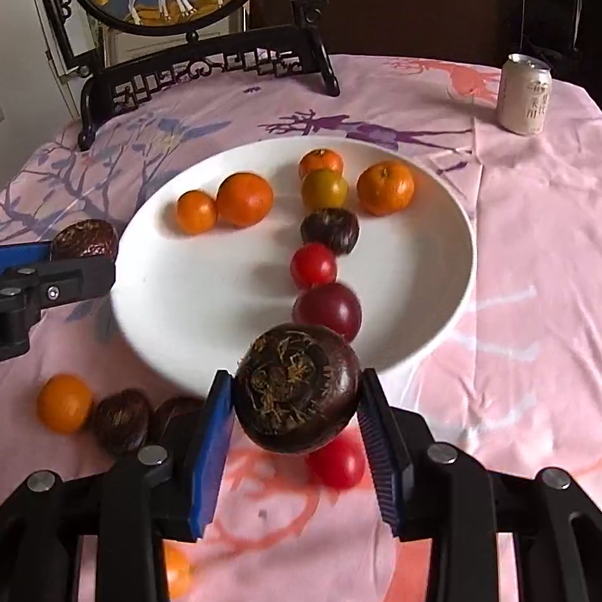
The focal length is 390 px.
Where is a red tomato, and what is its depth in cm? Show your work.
Pixel: (312, 267)
Endpoints: (290, 271), (335, 258)
Size in the image = √((335 - 290)² + (271 - 258)²) = 47 px
Actual size ≈ 2.9 cm
Distance from the camera = focal length × actual size / size in the image = 390 × 2.9 / 47 = 24.1 cm
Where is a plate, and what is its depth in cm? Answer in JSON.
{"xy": [193, 301], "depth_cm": 26.7}
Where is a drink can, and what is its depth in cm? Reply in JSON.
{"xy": [524, 92], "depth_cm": 34.8}
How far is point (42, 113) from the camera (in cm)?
113.3
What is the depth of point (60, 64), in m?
1.108
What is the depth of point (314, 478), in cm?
18.7
